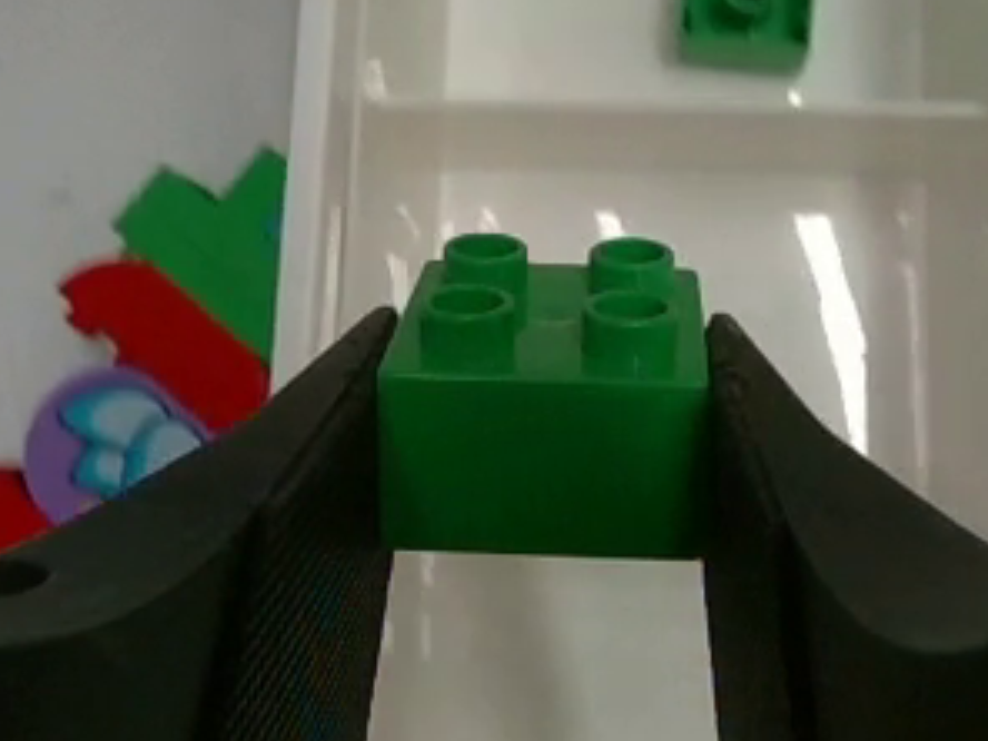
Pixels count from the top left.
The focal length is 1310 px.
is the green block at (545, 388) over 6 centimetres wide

No

